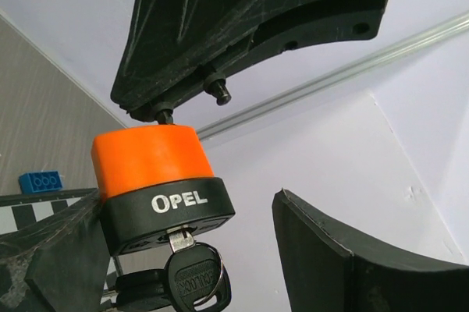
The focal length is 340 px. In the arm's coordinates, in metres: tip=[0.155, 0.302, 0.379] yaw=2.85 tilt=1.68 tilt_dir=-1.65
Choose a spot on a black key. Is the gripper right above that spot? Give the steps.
Black key: at (196, 280)
Going straight down, the gripper lands: left of the image
Gap right in the image ≈ -0.002 m
Gap up in the image ≈ -0.043 m
Image right, in the arm's axes = (cos(yaw), sin(yaw)) = (cos(2.85), sin(2.85)) = (-0.958, 0.287)
Image up, in the arm's axes = (-sin(yaw), cos(yaw)) = (-0.287, -0.958)
Move = gap right · image right + gap up · image up = -0.002 · (-0.958, 0.287) + (-0.043) · (-0.287, -0.958) = (0.014, 0.041) m
Goal = tip + move = (0.155, 0.302) + (0.014, 0.041) = (0.169, 0.343) m
Length of the move = √(0.014² + 0.041²) = 0.043 m
Lined up (within 0.02 m)? 0.043 ≥ 0.02, so no
